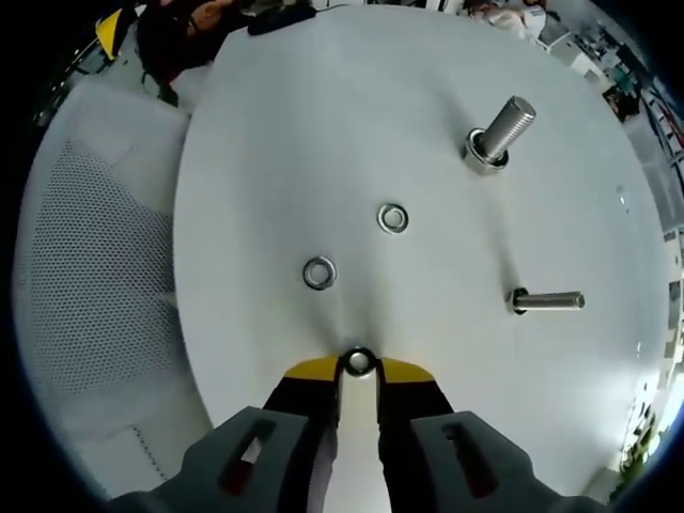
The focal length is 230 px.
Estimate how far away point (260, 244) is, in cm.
13.0
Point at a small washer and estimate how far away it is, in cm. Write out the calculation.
Position in the image: (392, 216)
Edges: (377, 218), (408, 218)
Size in the image = 408 - 377 = 31 px
Physical size: about 1.9 cm
Distance from the camera = focal length * physical size / size in the image = 230 * 1.9 / 31 = 14.1 cm
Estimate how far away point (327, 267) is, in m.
0.13
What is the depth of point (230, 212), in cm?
13.4
